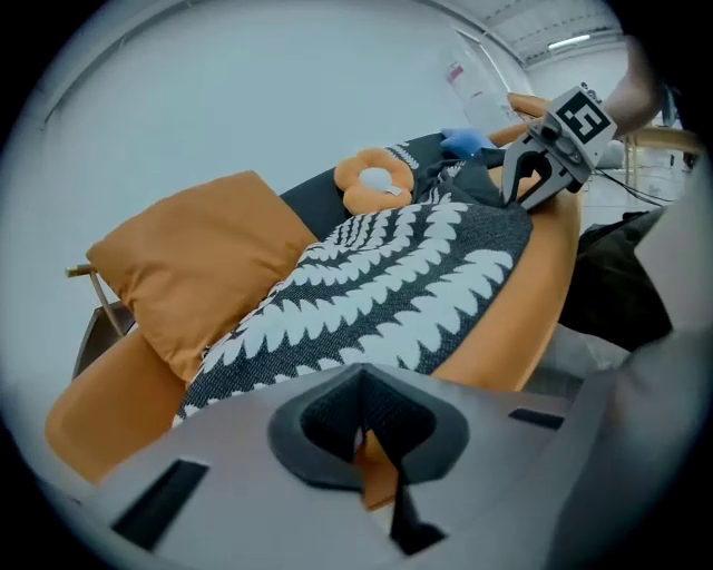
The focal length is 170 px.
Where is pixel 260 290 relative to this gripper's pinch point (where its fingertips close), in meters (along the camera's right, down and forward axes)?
(-0.227, -0.036, 0.235)

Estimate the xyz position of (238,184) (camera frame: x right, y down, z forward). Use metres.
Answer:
(-0.347, -0.286, 0.388)

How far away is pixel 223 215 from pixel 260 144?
0.42 m

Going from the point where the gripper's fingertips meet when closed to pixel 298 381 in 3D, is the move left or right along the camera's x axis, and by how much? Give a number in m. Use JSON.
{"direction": "left", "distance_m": 0.041}

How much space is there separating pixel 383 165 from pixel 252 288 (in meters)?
0.62

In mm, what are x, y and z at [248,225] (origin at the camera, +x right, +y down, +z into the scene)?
(-275, -143, 368)

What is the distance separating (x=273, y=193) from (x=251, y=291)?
13.92 inches

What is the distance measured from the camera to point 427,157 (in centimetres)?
67.9

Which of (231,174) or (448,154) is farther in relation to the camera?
(448,154)

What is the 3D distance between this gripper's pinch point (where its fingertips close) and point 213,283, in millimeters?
332

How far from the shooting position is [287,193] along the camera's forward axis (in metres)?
0.54

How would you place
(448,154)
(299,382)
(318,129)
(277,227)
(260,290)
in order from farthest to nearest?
1. (448,154)
2. (318,129)
3. (277,227)
4. (260,290)
5. (299,382)

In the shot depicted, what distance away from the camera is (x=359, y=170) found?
0.55 m

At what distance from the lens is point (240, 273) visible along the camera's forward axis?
315 mm

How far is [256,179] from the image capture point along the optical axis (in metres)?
0.45

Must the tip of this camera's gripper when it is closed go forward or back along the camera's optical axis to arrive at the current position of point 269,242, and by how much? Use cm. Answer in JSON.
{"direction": "forward", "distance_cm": 28.9}

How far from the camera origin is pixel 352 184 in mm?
542

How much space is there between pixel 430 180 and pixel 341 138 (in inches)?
16.81

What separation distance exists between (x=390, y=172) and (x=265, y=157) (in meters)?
0.49

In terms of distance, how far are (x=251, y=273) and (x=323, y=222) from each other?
33.2 cm

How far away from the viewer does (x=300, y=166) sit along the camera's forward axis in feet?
1.85

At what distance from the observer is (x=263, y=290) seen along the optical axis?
353mm

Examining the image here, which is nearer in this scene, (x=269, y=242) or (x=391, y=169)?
(x=269, y=242)

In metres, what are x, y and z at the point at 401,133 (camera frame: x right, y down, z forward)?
(0.227, -0.785, 0.696)

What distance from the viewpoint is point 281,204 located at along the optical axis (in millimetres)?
488

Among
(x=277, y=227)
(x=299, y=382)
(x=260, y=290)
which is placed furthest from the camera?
(x=277, y=227)

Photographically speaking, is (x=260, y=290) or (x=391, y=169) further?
(x=391, y=169)
